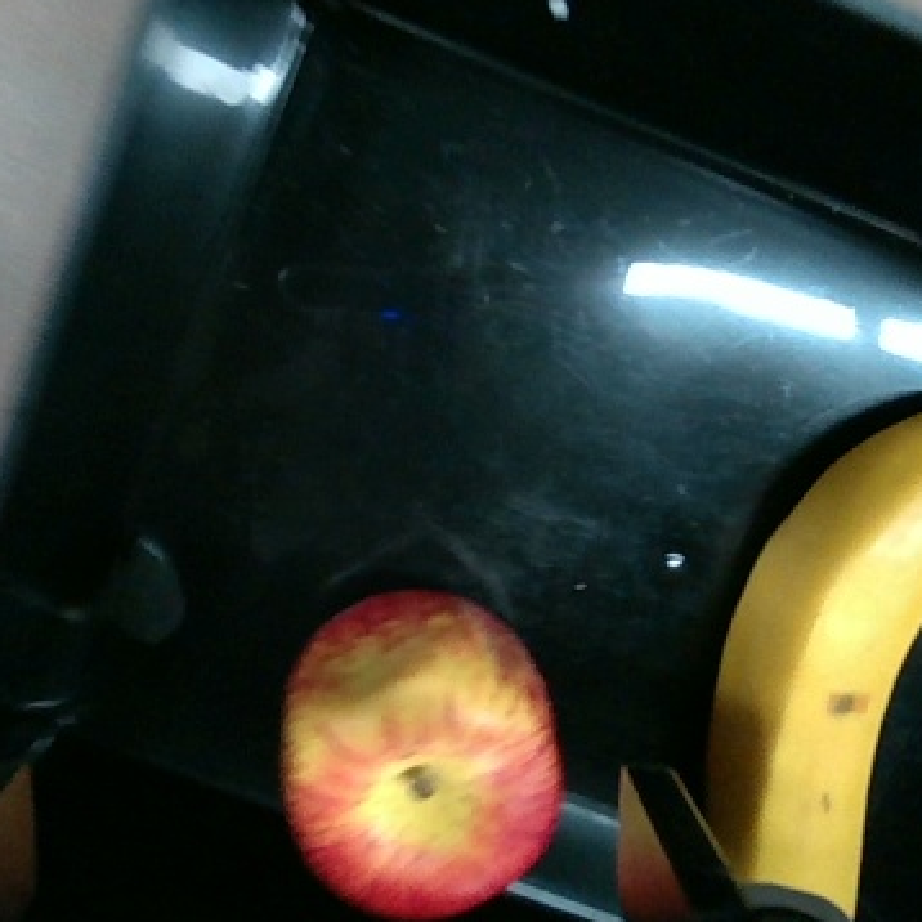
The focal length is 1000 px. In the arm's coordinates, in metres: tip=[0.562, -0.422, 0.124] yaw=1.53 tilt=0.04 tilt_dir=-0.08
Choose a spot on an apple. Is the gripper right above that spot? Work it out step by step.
Apple: at (421, 755)
Spot straight below the gripper: (345, 675)
Gap right in the image ≈ 0.018 m
Gap up in the image ≈ -0.014 m
Image right, in the arm's axes = (cos(yaw), sin(yaw)) = (cos(1.53), sin(1.53)) = (0.041, 0.999)
Image up, in the arm's axes = (-sin(yaw), cos(yaw)) = (-0.999, 0.041)
Move = gap right * image right + gap up * image up = 0.018 * (0.041, 0.999) + (-0.014) * (-0.999, 0.041) = (0.015, 0.017) m
Goal = tip + move = (0.562, -0.422) + (0.015, 0.017) = (0.577, -0.405) m
Length of the move = sqrt(0.015^2 + 0.017^2) = 0.023 m
Lined up (within 0.02 m)? 0.023 >= 0.02, so no
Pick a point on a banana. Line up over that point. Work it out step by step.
Banana: at (846, 614)
Spot straight below the gripper: (345, 675)
Gap right in the image ≈ 0.123 m
Gap up in the image ≈ 0.008 m
Image right, in the arm's axes = (cos(yaw), sin(yaw)) = (cos(1.53), sin(1.53)) = (0.041, 0.999)
Image up, in the arm's axes = (-sin(yaw), cos(yaw)) = (-0.999, 0.041)
Move = gap right * image right + gap up * image up = 0.123 * (0.041, 0.999) + 0.008 * (-0.999, 0.041) = (-0.003, 0.123) m
Goal = tip + move = (0.562, -0.422) + (-0.003, 0.123) = (0.559, -0.299) m
Length of the move = sqrt((-0.003)^2 + 0.123^2) = 0.123 m
Already lined up (within 0.02 m)? 0.123 >= 0.02, so no
